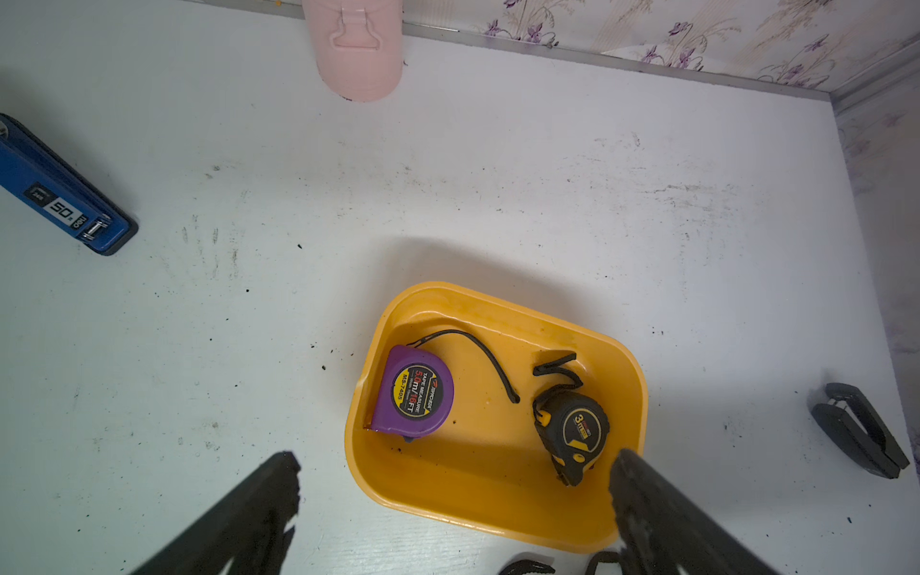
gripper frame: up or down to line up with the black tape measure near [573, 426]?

Down.

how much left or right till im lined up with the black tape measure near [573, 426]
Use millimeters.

111mm to the right.

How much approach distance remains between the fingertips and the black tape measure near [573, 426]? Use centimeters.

14.9cm.

